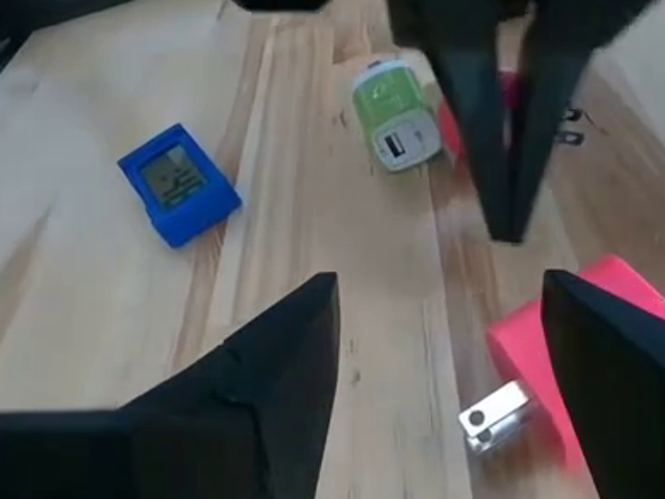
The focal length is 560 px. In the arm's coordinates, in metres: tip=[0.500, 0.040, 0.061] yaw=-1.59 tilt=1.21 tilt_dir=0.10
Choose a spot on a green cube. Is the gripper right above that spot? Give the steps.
Green cube: pixel (392, 111)
Going straight down, the gripper lands at: (501, 416)
Offset right in the picture ≈ -0.022 m
Offset up in the picture ≈ 0.108 m
Picture right, in the arm's axes = (cos(yaw), sin(yaw)) = (cos(-1.59), sin(-1.59)) = (-0.019, -1.000)
Picture up, in the arm's axes = (-sin(yaw), cos(yaw)) = (1.000, -0.019)
Move = offset right · picture right + offset up · picture up = -0.022 · (-0.019, -1.000) + 0.108 · (1.000, -0.019) = (0.108, 0.020) m
Goal = tip + move = (0.500, 0.040) + (0.108, 0.020) = (0.608, 0.060) m
Distance to move = √(0.108² + 0.020²) = 0.110 m
Lined up (within 0.02 m)? 0.110 ≥ 0.02, so no
